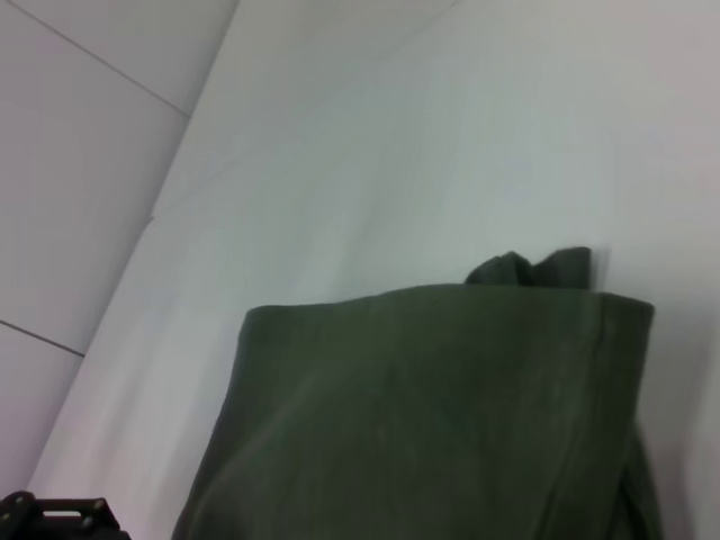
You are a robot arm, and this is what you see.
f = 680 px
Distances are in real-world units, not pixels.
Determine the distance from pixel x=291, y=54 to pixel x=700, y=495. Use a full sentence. Measured point to point, pixel x=291, y=54 and pixel x=700, y=495 are 673mm apart.
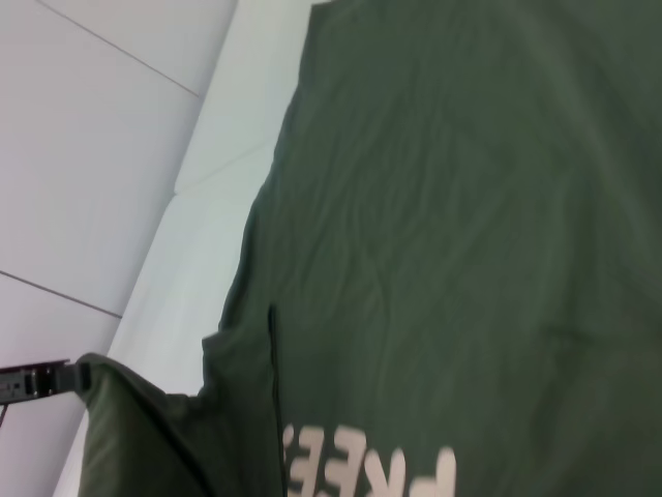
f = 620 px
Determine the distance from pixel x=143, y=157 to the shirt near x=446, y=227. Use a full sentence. Measured point to point, pixel x=143, y=157 and the shirt near x=446, y=227 are 725mm apart.
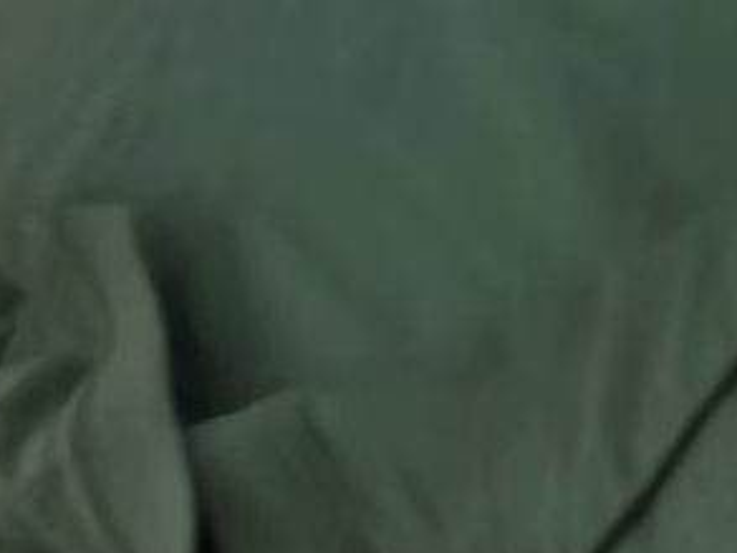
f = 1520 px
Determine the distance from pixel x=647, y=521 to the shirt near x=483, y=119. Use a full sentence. Measured point to point, pixel x=647, y=521 and the shirt near x=483, y=119 are 123mm apart.
